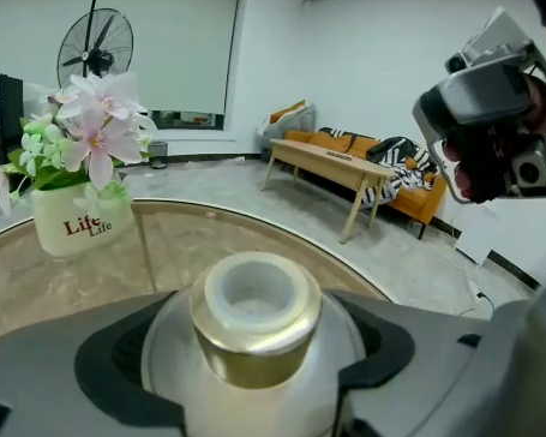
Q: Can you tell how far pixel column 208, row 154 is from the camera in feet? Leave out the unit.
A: 7.5
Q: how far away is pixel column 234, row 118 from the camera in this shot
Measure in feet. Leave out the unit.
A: 7.4
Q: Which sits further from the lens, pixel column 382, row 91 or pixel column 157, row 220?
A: pixel column 382, row 91
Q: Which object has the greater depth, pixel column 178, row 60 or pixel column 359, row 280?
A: pixel column 178, row 60
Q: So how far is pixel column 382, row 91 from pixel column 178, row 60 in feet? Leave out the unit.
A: 8.3
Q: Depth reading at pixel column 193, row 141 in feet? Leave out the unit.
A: 6.8
